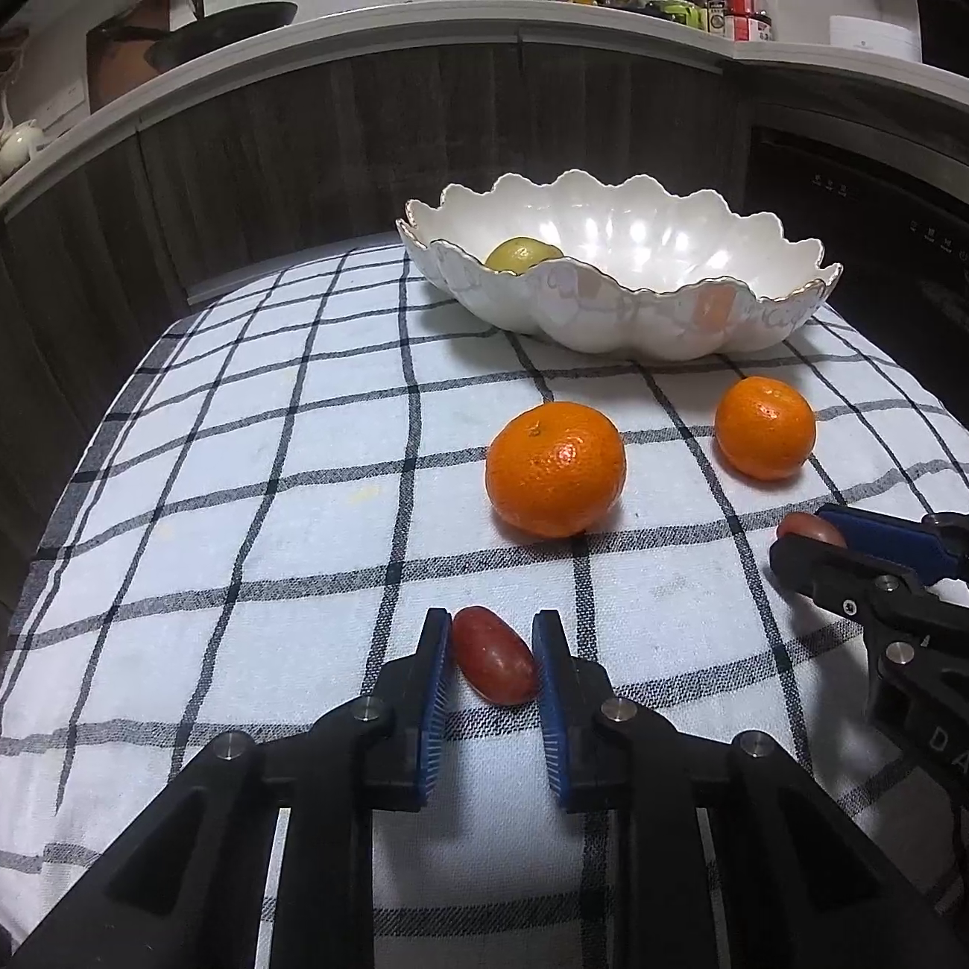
gripper aperture needed for the red oval fruit at <495, 660>? In m, please. 0.018 m
Can you tell how far the checked cloth is from the camera? In m, please. 0.166 m
i need the depth for the scalloped bowl
In m, please. 0.314 m
